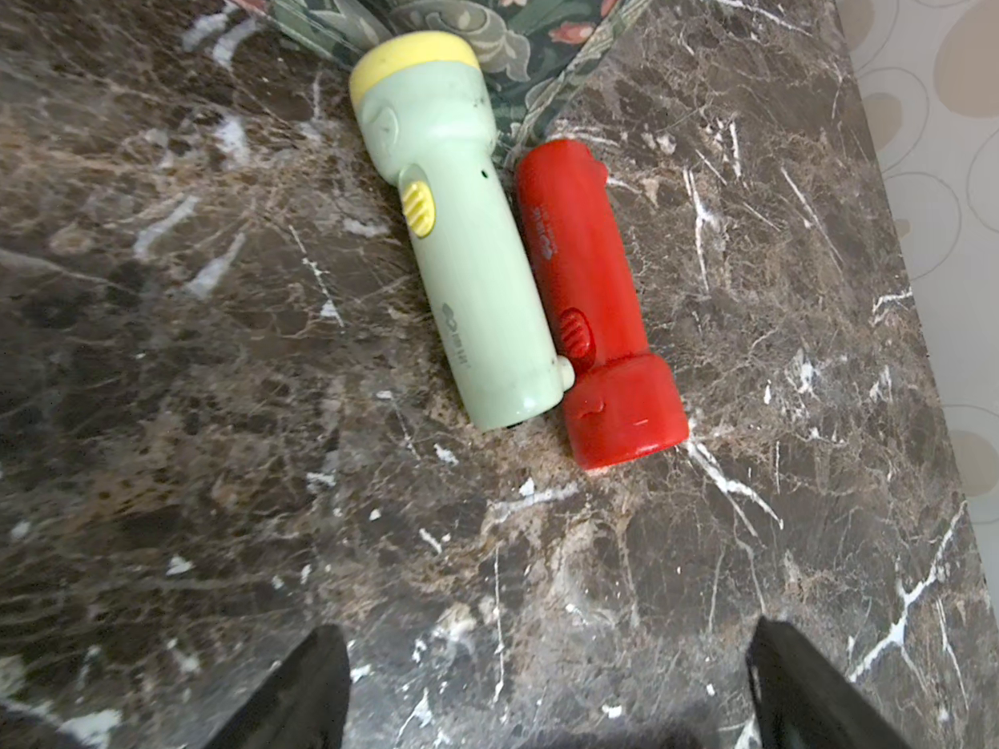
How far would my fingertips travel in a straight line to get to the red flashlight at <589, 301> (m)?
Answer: around 0.128m
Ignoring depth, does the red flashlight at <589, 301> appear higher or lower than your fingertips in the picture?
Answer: higher
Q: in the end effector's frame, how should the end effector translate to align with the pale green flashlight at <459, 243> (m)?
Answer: 0.028m to the left and 0.038m up
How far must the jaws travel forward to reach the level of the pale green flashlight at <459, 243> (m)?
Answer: around 0.108m
